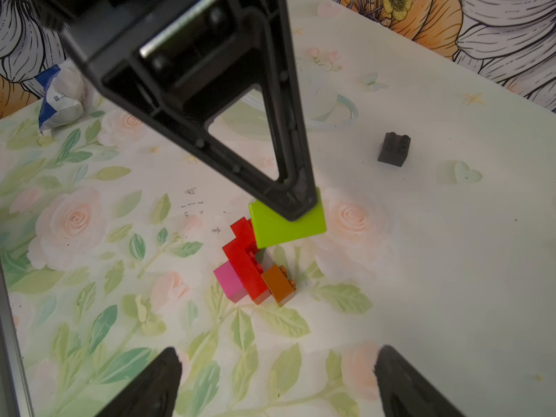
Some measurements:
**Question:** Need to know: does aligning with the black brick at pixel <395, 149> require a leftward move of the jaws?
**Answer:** Nope.

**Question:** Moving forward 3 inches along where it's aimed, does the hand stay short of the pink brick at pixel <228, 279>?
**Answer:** Yep.

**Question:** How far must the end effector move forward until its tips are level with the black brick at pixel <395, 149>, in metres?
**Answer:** 0.247 metres.

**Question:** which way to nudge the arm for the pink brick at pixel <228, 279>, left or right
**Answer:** Left.

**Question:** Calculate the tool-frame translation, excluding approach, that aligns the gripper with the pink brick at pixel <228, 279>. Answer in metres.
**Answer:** 0.052 metres to the left / 0.070 metres down.

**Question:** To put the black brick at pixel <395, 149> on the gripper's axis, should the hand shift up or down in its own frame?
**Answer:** Up.

